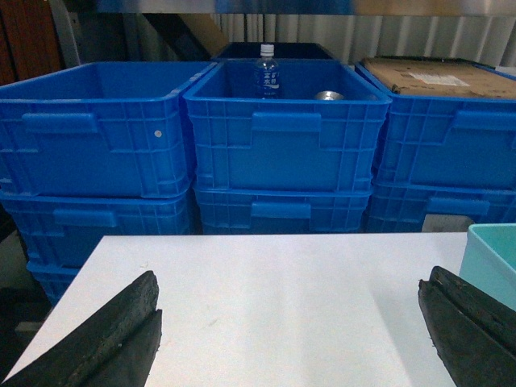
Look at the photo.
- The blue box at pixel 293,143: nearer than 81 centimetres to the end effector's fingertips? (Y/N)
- Y
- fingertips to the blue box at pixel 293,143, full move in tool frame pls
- right 3.8 centimetres, down 11.3 centimetres, forward 41.6 centimetres
